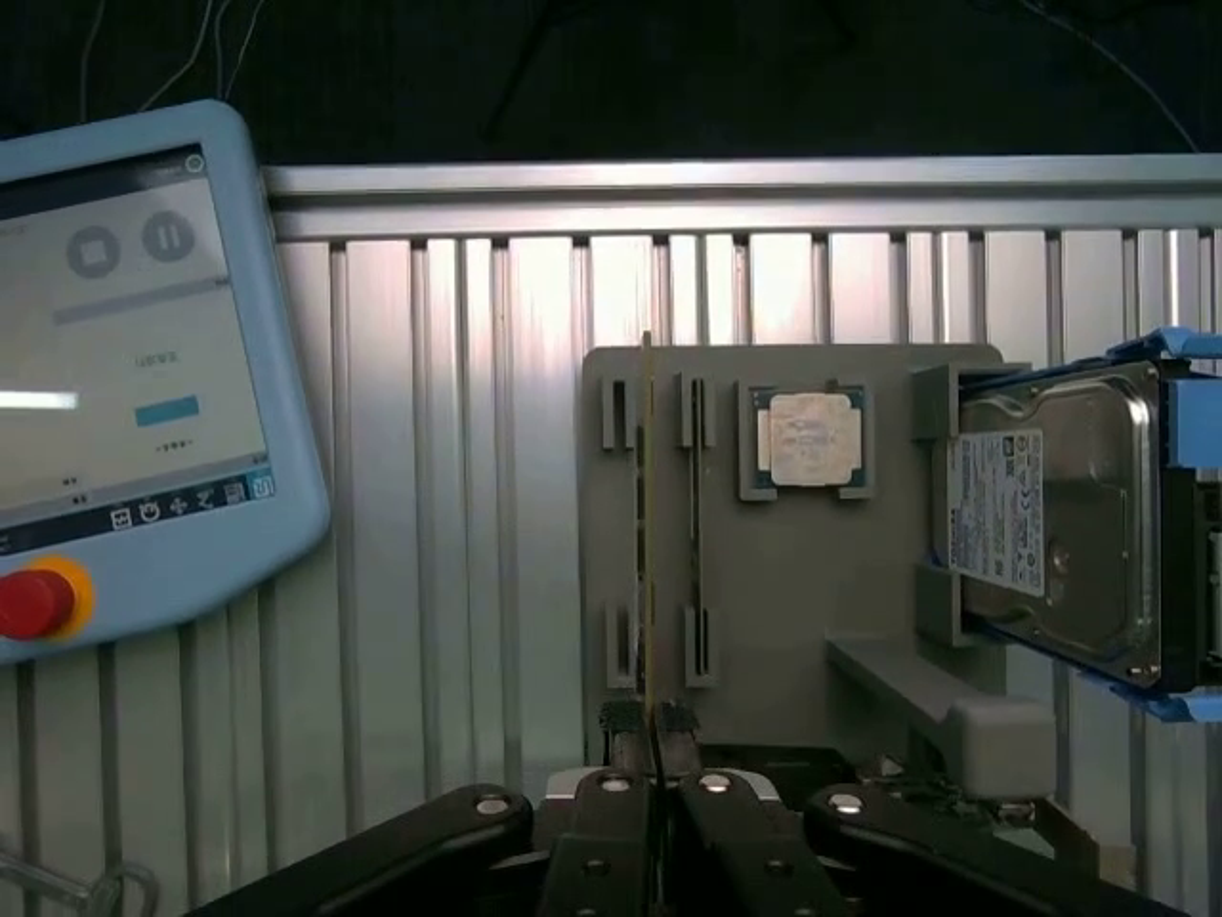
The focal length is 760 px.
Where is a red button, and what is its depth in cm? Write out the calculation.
Pixel: (33, 604)
Edges: (38, 570), (38, 637)
Apparent size = 637 - 570 = 67 px
Actual size ≈ 2.7 cm
Distance = focal length * actual size / apparent size = 760 * 2.7 / 67 = 30.6 cm
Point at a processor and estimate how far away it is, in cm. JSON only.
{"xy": [806, 440], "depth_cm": 35.2}
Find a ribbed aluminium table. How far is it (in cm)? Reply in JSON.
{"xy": [461, 480], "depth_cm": 36.9}
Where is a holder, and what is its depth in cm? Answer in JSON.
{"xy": [802, 612], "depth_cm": 36.5}
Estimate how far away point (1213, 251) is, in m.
0.38
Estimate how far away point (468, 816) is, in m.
0.10
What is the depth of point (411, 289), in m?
0.37
